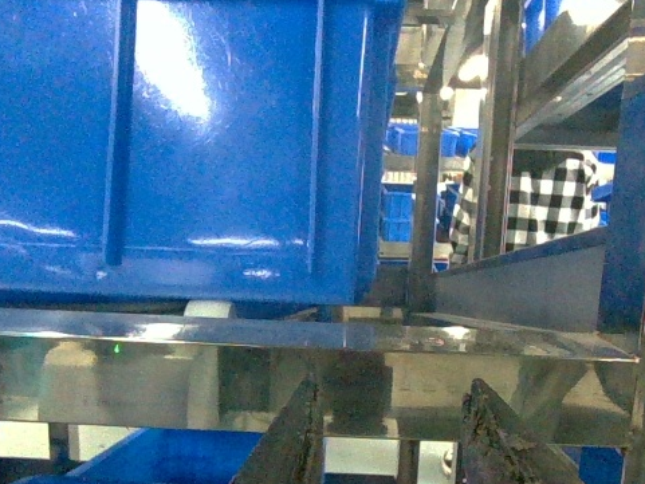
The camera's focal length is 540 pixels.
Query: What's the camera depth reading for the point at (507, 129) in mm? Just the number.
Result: 830
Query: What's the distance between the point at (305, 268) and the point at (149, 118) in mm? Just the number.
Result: 106
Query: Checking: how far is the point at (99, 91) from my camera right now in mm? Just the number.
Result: 270
